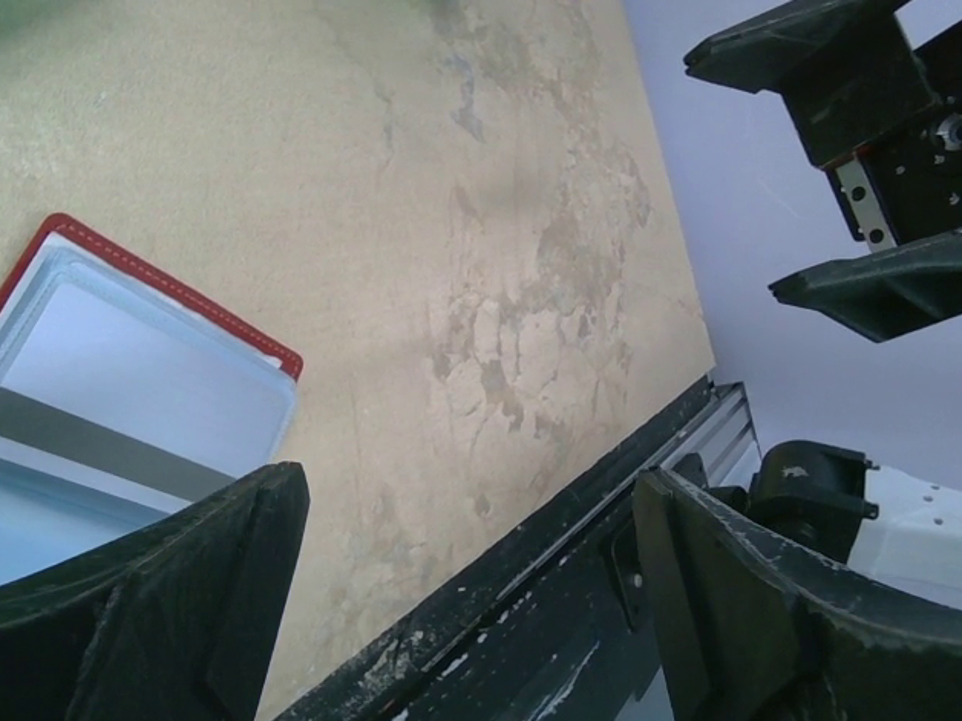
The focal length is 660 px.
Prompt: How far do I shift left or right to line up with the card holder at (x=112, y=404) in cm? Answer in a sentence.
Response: The side offset from the fingertips to the card holder works out to 11.5 centimeters to the left.

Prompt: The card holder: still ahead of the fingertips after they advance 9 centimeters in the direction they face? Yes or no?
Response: no

